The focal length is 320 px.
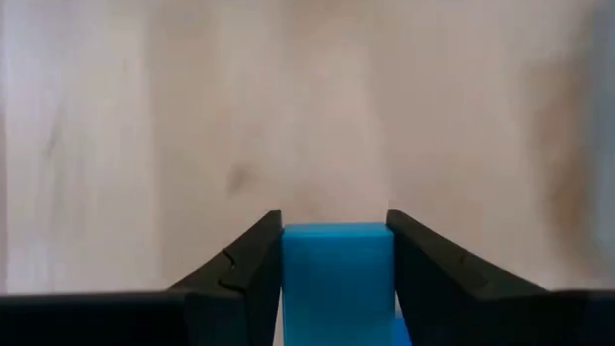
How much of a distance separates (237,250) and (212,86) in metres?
0.142

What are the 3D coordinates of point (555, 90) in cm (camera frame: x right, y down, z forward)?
(14.9, -5.0, 19.0)

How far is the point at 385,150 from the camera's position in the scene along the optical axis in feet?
0.613

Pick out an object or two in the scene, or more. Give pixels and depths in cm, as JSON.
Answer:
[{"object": "light blue block", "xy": [338, 282], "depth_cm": 8.7}]

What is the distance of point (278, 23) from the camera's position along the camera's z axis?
0.640 feet

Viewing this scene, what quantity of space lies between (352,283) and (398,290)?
0.049ft

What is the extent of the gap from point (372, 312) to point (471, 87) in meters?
0.159

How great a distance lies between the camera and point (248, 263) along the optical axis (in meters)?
0.068

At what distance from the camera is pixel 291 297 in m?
0.085

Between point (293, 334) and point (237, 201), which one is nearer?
point (293, 334)

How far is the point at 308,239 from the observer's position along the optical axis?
87 millimetres

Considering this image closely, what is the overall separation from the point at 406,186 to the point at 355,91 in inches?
2.51

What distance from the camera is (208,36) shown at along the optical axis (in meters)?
0.194

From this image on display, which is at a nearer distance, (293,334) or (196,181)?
(293,334)

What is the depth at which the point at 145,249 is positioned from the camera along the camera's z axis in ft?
0.598

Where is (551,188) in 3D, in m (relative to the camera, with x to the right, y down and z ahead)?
(0.142, 0.009, 0.184)

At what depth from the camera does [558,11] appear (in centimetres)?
19.4

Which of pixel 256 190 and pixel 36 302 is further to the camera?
pixel 256 190
